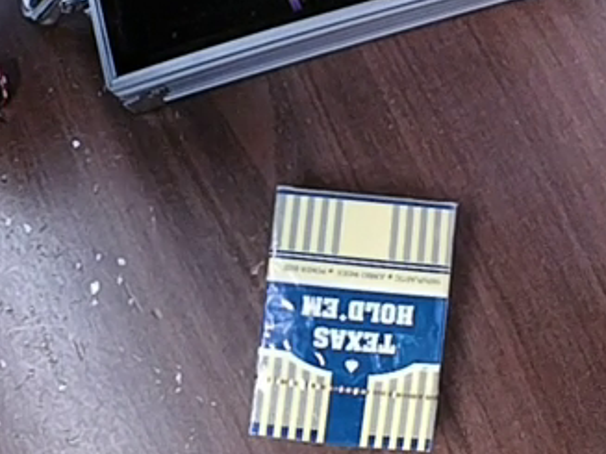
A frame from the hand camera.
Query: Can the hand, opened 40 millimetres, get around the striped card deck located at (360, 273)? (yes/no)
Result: No
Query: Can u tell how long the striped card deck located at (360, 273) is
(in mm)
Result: 90
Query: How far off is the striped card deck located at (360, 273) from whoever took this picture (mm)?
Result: 217
